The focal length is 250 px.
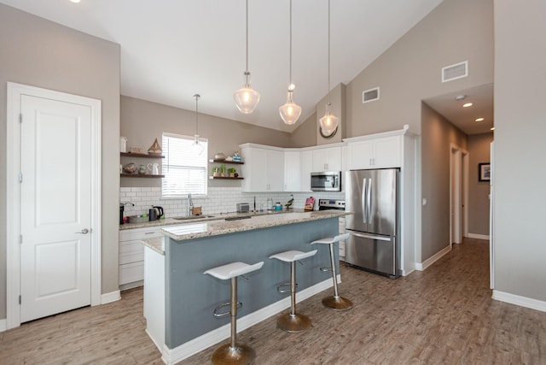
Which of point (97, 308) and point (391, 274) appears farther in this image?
point (391, 274)

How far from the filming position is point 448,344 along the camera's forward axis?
7.75ft

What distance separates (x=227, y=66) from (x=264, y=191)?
2732mm

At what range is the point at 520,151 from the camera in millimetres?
3104

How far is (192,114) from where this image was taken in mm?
5035

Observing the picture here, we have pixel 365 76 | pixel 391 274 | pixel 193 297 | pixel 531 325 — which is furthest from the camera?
pixel 365 76

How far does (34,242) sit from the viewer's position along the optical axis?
2.79 metres

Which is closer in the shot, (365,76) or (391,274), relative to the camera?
(391,274)

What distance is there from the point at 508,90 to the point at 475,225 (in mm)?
5103

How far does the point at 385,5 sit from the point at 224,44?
2.57 meters

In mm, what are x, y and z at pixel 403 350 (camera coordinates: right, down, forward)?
(1168, 1499, 2270)

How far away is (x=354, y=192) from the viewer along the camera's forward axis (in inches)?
179

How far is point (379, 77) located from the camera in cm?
495

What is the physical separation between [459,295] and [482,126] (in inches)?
183

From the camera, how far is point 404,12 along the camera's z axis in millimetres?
4195

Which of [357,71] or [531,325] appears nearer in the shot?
[531,325]

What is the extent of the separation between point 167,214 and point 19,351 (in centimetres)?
251

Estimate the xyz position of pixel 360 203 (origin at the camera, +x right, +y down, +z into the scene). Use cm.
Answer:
(152, 36, 444)

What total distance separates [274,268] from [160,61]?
3.39 meters

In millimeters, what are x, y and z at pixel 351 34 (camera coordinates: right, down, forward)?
(1329, -2512, 4332)

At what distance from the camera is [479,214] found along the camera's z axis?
22.4 feet

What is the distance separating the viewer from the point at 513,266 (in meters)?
3.15

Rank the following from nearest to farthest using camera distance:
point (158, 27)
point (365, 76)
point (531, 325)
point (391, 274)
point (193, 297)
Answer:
point (193, 297)
point (531, 325)
point (158, 27)
point (391, 274)
point (365, 76)
